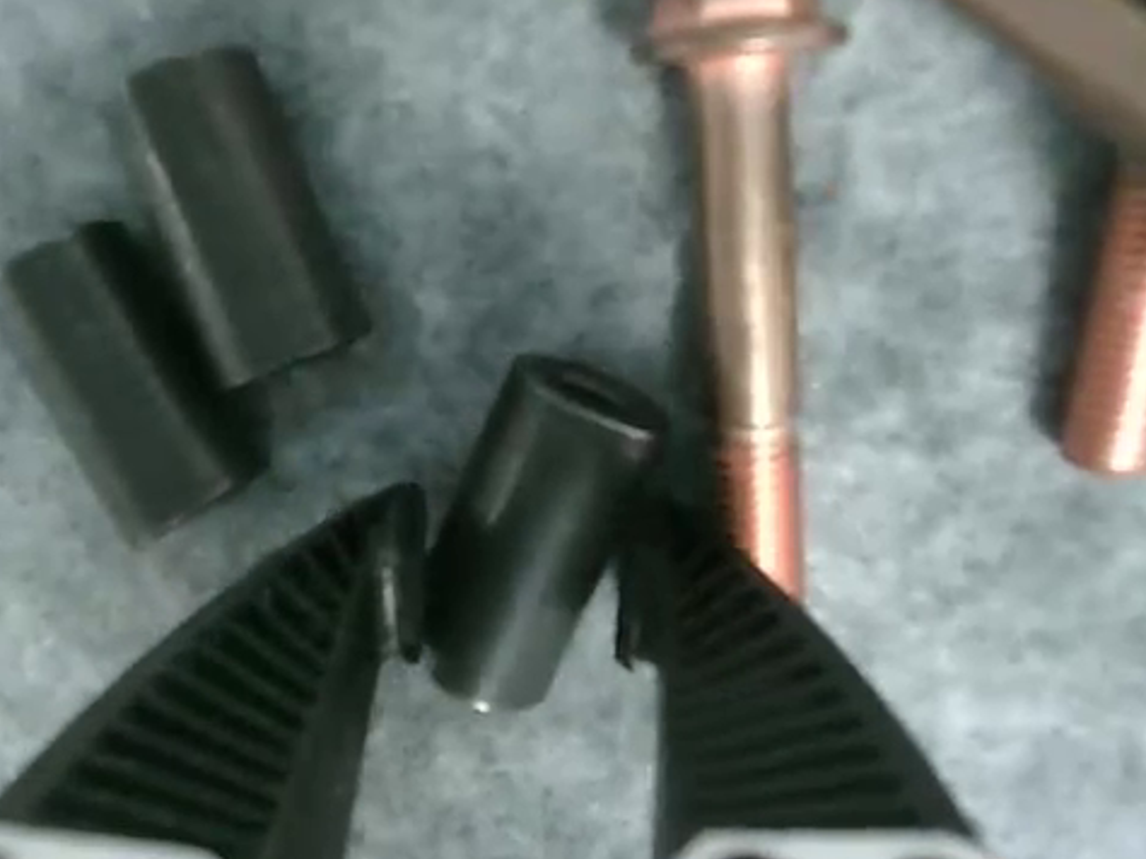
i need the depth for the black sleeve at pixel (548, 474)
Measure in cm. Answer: Estimated at 10.7 cm.
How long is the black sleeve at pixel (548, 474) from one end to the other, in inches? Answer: 1.4 in, roughly.
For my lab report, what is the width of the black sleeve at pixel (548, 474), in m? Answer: Approximately 0.017 m.
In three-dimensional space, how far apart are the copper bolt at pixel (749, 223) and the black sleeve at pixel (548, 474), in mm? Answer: Roughly 31 mm in a straight line.
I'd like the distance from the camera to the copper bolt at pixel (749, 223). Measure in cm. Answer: The camera is 10.5 cm from the copper bolt at pixel (749, 223).
